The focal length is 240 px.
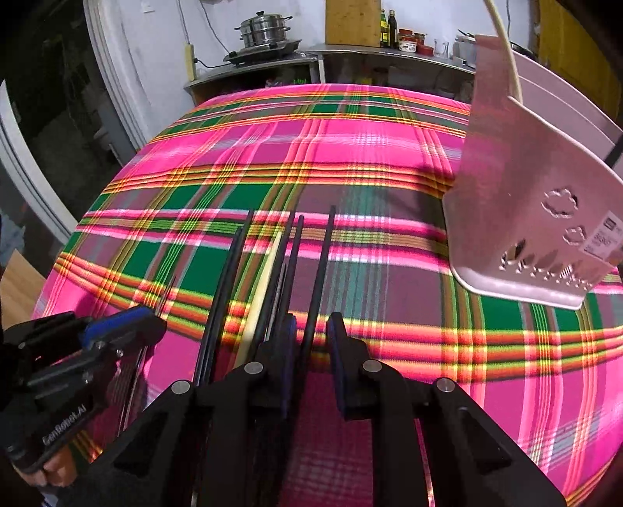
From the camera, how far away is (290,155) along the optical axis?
0.739 feet

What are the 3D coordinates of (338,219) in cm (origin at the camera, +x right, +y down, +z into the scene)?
(2.1, -3.1, 16.9)

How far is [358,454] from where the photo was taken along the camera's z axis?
3.39 inches

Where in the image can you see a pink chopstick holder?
(525, 214)

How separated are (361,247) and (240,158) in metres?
0.170

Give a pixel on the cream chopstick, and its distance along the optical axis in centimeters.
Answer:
[264,280], 14.7 centimeters

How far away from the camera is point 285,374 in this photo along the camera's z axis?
0.257 feet

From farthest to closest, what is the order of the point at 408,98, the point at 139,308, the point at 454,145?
the point at 408,98 → the point at 454,145 → the point at 139,308

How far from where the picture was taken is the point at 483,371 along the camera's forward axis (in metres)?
0.097

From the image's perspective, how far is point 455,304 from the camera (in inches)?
4.81

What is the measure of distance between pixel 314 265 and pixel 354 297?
3.3cm

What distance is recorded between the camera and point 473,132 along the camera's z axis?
0.112m

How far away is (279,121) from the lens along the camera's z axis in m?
0.285

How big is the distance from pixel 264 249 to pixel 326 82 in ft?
3.797

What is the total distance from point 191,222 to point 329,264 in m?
0.127

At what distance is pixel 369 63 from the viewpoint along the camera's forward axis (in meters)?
0.971

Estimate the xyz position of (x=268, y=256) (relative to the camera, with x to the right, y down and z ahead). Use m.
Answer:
(-0.028, -0.004, 0.158)

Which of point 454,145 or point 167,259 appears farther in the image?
point 454,145

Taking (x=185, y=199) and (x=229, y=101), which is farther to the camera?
(x=229, y=101)
